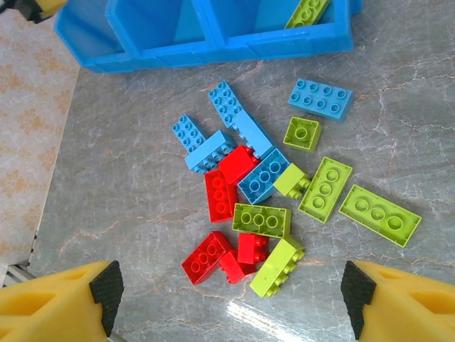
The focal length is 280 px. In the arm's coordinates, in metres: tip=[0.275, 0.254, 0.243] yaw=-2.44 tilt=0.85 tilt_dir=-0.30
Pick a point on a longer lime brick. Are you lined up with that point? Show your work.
Longer lime brick: pixel (288, 252)
Spot straight below the gripper: (347, 246)
Offset right in the picture ~ -0.051 m
Offset up in the picture ~ -0.005 m
Picture right, in the arm's axes = (cos(yaw), sin(yaw)) = (cos(-2.44), sin(-2.44)) = (-0.764, -0.645)
Picture up, in the arm's axes = (-sin(yaw), cos(yaw)) = (0.645, -0.764)
Move = offset right * picture right + offset up * picture up = -0.051 * (-0.764, -0.645) + (-0.005) * (0.645, -0.764) = (0.036, 0.037) m
New position = tip + move = (0.275, 0.254) + (0.036, 0.037) = (0.311, 0.291) m
Length of the move = sqrt(0.036**2 + 0.037**2) = 0.052 m
Lined up (within 0.02 m)? 0.052 >= 0.02, so no
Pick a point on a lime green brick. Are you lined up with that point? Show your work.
Lime green brick: pixel (321, 196)
Spot straight below the gripper: (347, 246)
Offset right in the picture ~ -0.020 m
Offset up in the picture ~ 0.052 m
Picture right, in the arm's axes = (cos(yaw), sin(yaw)) = (cos(-2.44), sin(-2.44)) = (-0.764, -0.645)
Picture up, in the arm's axes = (-sin(yaw), cos(yaw)) = (0.645, -0.764)
Move = offset right * picture right + offset up * picture up = -0.020 * (-0.764, -0.645) + 0.052 * (0.645, -0.764) = (0.049, -0.027) m
New position = tip + move = (0.275, 0.254) + (0.049, -0.027) = (0.324, 0.227) m
Length of the move = sqrt(0.049**2 + (-0.027)**2) = 0.056 m
Lined up (within 0.02 m)? 0.056 >= 0.02, so no
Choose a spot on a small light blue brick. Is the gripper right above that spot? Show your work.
Small light blue brick: pixel (320, 99)
Spot straight below the gripper: (347, 246)
Offset right in the picture ~ -0.010 m
Offset up in the picture ~ 0.156 m
Picture right, in the arm's axes = (cos(yaw), sin(yaw)) = (cos(-2.44), sin(-2.44)) = (-0.764, -0.645)
Picture up, in the arm's axes = (-sin(yaw), cos(yaw)) = (0.645, -0.764)
Move = offset right * picture right + offset up * picture up = -0.010 * (-0.764, -0.645) + 0.156 * (0.645, -0.764) = (0.108, -0.113) m
New position = tip + move = (0.275, 0.254) + (0.108, -0.113) = (0.383, 0.141) m
Length of the move = sqrt(0.108**2 + (-0.113)**2) = 0.156 m
Lined up (within 0.02 m)? 0.156 >= 0.02, so no
